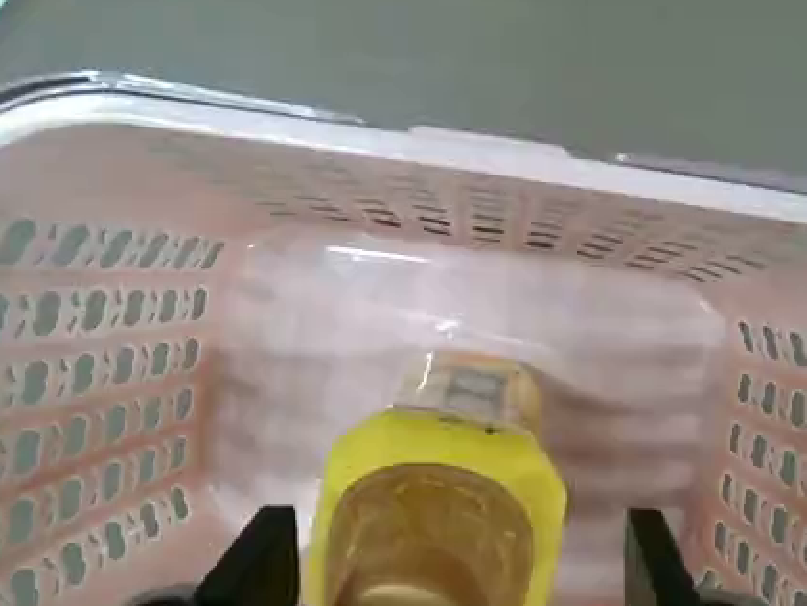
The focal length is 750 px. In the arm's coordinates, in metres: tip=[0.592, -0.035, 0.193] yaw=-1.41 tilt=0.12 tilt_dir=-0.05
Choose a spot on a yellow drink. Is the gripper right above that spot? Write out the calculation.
Yellow drink: pixel (439, 541)
Going straight down, the gripper lands at: (464, 533)
Offset right in the image: about -0.005 m
Offset up in the image: about 0.002 m
Image right, in the arm's axes = (cos(yaw), sin(yaw)) = (cos(-1.41), sin(-1.41)) = (0.160, -0.987)
Image up, in the arm's axes = (-sin(yaw), cos(yaw)) = (0.987, 0.160)
Move = offset right * image right + offset up * image up = -0.005 * (0.160, -0.987) + 0.002 * (0.987, 0.160) = (0.001, 0.005) m
New position = tip + move = (0.592, -0.035) + (0.001, 0.005) = (0.593, -0.030) m
Length of the move = sqrt(0.001^2 + 0.005^2) = 0.005 m
Lined up (within 0.02 m)? 0.005 < 0.02, so yes
